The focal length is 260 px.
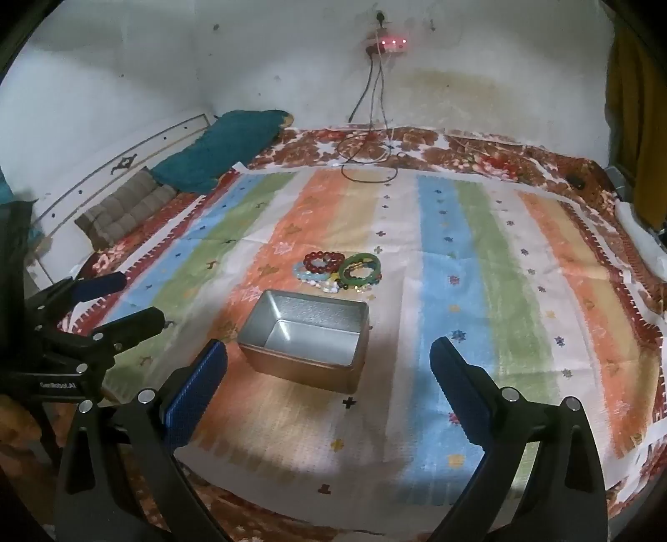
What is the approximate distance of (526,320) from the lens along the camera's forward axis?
31.9 cm

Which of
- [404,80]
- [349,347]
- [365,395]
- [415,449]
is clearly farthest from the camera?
[404,80]

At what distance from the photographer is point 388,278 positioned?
42.1 cm

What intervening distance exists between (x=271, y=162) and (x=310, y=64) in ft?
1.66

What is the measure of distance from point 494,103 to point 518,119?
13.0 cm

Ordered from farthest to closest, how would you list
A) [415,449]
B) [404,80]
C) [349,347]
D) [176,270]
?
[404,80] > [176,270] > [349,347] > [415,449]

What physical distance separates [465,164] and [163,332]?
98.8 centimetres

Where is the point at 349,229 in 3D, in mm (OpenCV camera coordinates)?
(35, -92, 537)

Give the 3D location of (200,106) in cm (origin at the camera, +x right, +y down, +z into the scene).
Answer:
(-70.5, -89.1, 102.2)

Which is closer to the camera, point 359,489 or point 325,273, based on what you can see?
point 359,489

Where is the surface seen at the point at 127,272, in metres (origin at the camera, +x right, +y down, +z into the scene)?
(-0.513, -0.003, 0.491)

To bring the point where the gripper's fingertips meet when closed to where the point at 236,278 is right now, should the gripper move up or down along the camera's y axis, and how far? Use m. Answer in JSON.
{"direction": "up", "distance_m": 0.026}

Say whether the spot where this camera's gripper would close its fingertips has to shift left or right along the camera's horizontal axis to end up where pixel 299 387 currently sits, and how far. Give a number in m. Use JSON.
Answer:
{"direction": "left", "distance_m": 0.042}

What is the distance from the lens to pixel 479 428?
0.203 ft

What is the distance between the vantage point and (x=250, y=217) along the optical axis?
24.14 inches

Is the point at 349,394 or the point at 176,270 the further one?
the point at 176,270

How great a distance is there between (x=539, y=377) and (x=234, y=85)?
153.4 centimetres

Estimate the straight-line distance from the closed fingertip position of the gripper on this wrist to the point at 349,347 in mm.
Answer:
209

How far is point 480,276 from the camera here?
0.40 metres

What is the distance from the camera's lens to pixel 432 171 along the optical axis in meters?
0.74

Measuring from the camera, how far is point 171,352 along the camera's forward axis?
0.33m

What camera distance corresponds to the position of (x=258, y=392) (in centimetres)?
28.8

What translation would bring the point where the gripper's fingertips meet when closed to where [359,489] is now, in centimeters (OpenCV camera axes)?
(2.6, 17.9, 5.8)

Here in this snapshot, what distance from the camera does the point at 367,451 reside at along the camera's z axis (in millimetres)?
221

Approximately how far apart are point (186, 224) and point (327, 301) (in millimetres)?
548

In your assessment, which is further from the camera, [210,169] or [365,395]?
[210,169]

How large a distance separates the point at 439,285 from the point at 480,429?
0.36 meters
